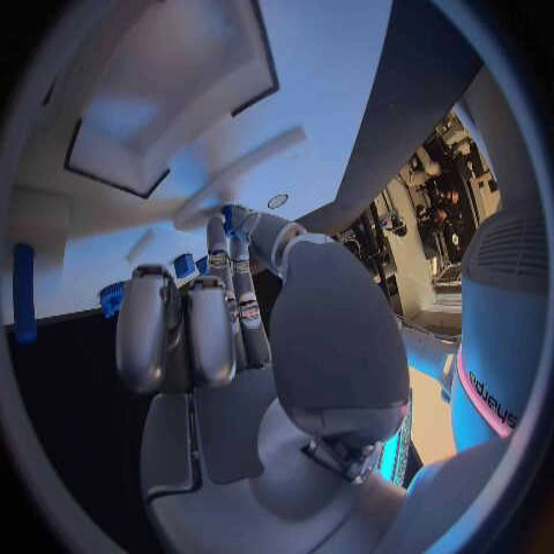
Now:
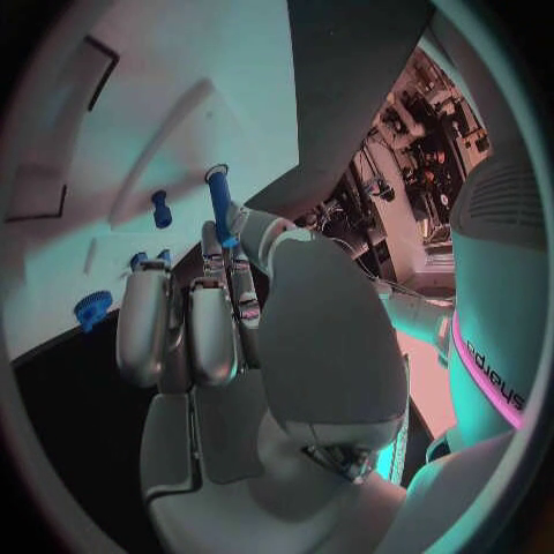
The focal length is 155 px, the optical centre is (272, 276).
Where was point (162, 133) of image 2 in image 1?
[258, 158]
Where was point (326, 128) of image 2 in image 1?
[362, 175]
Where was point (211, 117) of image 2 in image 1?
[294, 157]
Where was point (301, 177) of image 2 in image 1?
[332, 210]
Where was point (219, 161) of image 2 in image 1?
[284, 191]
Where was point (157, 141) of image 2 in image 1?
[252, 163]
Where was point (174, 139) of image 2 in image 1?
[265, 166]
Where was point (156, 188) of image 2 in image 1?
[232, 201]
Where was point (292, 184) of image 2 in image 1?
[323, 215]
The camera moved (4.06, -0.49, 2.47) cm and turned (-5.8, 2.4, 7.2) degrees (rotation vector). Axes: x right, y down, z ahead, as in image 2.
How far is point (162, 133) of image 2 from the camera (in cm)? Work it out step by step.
In image 1: (258, 158)
Lens distortion: too large to triangulate
Estimated depth ~ 5.9 cm
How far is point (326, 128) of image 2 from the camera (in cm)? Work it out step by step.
In image 1: (362, 175)
Lens distortion: too large to triangulate
Estimated depth ~ 15.1 cm
